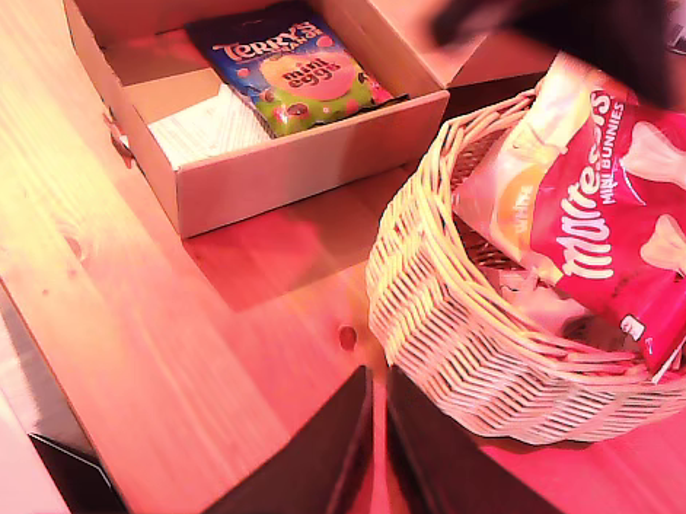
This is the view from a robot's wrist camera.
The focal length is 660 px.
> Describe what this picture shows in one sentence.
A robot's gripper hovers over a wooden table holding an open cardboard box with a Terry's mini eggs bag in it and a wicker basket with a Maltesers Mini Bunnies bag.
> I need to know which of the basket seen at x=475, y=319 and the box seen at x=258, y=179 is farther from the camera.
the box
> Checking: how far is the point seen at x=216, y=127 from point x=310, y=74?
around 8 cm
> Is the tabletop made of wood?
Yes, it is wooden.
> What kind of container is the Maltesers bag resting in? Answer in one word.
Basket
